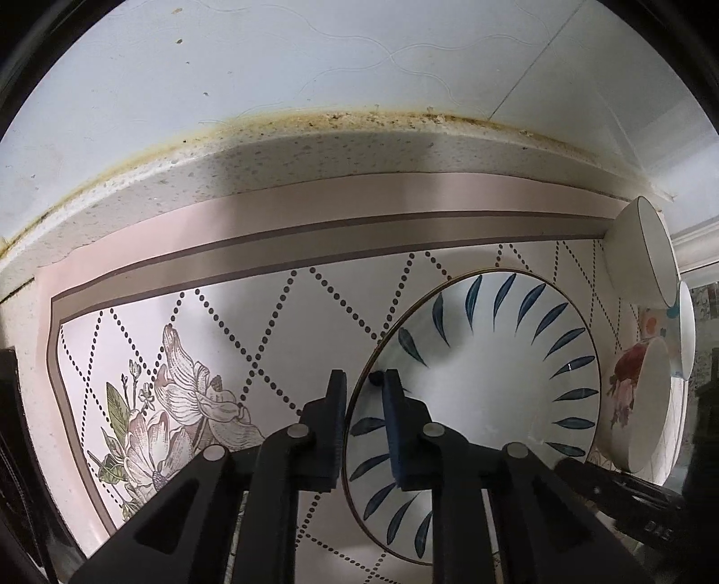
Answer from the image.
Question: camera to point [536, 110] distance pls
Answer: 4.4 inches

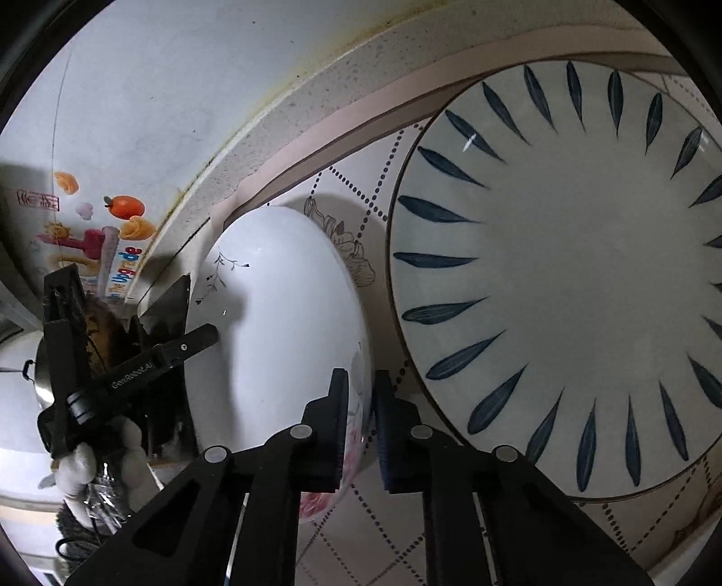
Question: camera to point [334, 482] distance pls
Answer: 2.6 inches

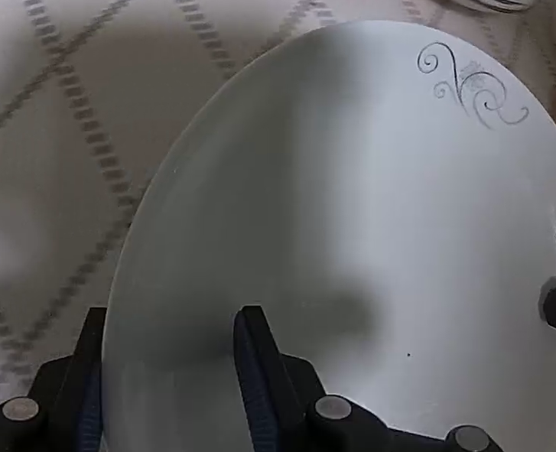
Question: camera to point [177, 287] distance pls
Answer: 4.3 inches

